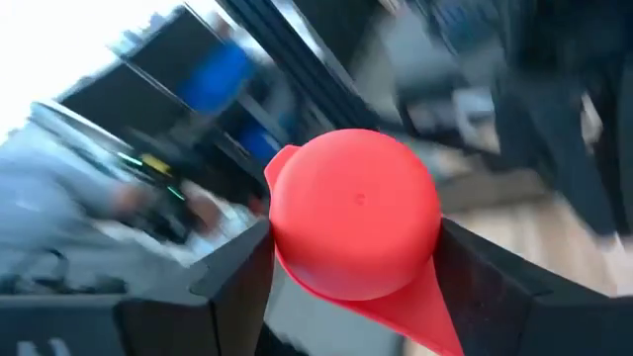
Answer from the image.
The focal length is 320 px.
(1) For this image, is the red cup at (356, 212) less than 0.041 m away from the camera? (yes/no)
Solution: no
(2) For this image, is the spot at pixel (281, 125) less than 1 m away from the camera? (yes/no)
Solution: no
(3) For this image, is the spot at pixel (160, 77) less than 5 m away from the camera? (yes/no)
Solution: yes
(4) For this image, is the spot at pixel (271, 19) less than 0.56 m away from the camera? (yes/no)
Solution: yes
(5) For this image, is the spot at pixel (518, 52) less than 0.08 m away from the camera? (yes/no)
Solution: no
